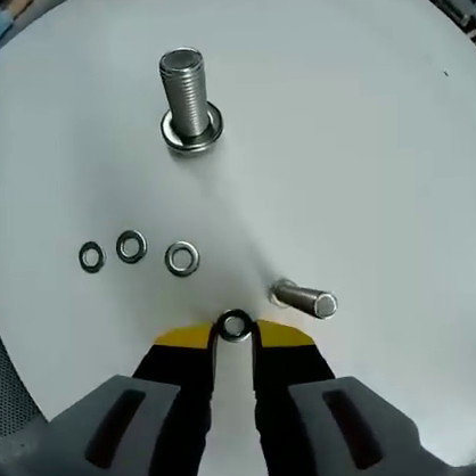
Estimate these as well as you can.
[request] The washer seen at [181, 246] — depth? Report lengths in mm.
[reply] 132 millimeters
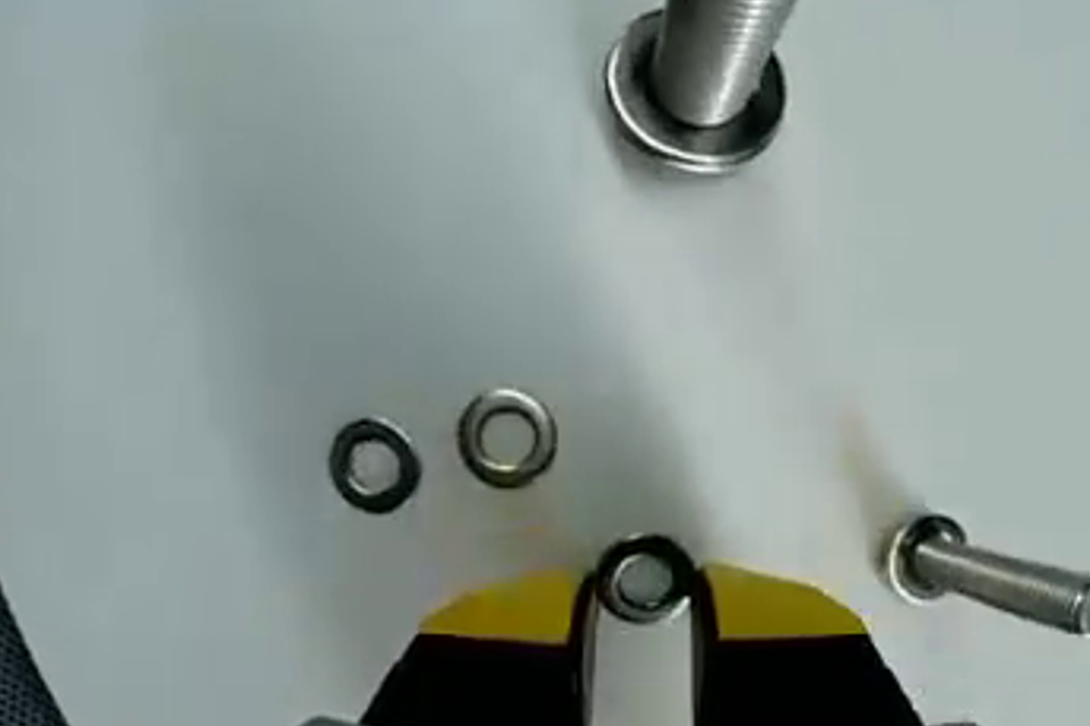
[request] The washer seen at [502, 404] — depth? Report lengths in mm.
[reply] 130 millimeters
